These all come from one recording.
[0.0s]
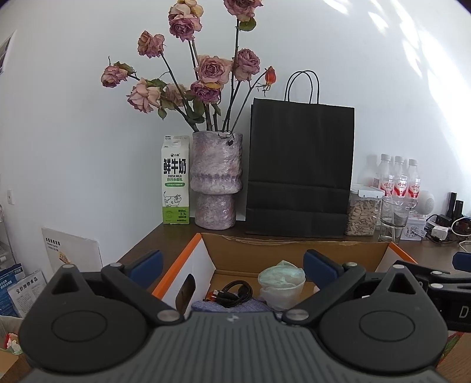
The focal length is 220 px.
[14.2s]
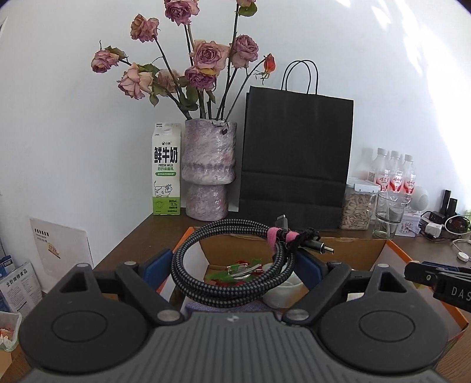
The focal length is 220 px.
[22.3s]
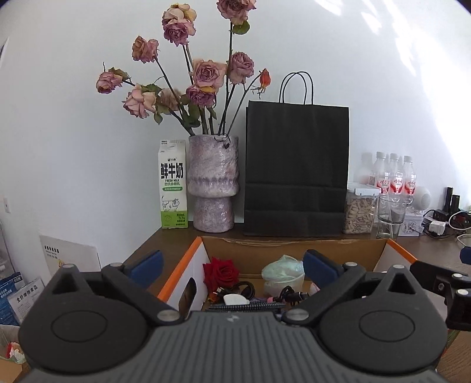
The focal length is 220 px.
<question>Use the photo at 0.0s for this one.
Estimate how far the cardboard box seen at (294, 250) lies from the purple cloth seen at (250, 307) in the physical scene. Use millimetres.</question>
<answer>The 3D distance between the purple cloth seen at (250, 307) and the cardboard box seen at (294, 250) comes to 117 mm.</answer>
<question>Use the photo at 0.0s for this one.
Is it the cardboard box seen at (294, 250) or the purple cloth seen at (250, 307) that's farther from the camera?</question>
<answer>Between the purple cloth seen at (250, 307) and the cardboard box seen at (294, 250), the one that lies farther from the camera is the cardboard box.</answer>
